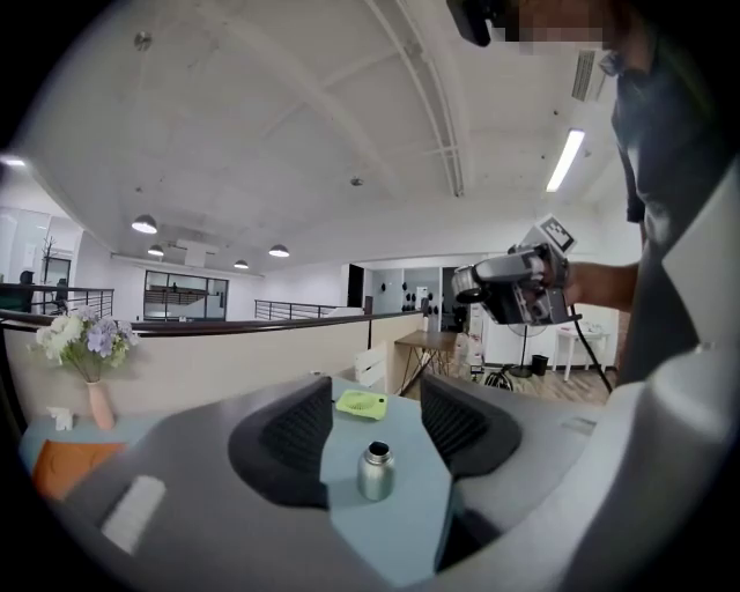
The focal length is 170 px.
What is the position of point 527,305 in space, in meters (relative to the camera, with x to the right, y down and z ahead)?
(0.236, 0.018, 0.208)

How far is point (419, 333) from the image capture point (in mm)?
2310

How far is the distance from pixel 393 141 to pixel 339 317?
111.84 inches

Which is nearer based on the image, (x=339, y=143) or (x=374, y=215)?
(x=339, y=143)

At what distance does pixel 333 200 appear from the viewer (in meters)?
3.89

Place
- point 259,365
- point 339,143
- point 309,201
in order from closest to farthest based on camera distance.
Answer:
point 259,365, point 339,143, point 309,201

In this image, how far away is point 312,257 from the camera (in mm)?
4979

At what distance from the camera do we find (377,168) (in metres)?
2.74

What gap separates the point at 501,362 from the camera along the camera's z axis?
2.62 m

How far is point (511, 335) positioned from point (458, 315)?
7.186 feet

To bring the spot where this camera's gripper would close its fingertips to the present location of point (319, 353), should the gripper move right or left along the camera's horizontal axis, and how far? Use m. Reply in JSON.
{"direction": "left", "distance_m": 0.283}

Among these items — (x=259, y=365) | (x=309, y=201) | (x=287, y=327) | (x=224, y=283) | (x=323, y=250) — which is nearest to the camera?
(x=259, y=365)

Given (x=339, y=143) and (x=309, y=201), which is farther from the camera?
(x=309, y=201)

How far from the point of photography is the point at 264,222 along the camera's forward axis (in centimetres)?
466.0

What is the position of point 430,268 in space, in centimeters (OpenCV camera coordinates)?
(185.6, -76.9, 512.1)

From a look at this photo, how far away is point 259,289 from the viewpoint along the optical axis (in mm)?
6290

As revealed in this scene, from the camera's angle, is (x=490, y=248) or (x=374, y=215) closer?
(x=490, y=248)

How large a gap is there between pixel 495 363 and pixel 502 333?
0.57 metres

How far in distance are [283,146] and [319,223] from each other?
2726 mm

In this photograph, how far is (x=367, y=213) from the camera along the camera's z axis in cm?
413.3

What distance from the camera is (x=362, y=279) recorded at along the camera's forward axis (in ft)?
17.94

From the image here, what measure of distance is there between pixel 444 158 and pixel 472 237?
1.52 m

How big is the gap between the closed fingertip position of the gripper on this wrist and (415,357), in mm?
2569

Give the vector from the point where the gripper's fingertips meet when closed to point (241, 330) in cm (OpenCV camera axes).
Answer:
(-49.0, 8.2, 44.8)

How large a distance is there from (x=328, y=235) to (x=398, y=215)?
2.05m

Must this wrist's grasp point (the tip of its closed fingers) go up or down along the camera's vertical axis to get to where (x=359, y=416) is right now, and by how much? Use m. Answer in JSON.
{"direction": "down", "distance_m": 0.347}

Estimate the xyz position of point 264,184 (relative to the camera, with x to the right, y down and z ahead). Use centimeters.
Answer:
(-230.5, -239.6, 308.8)
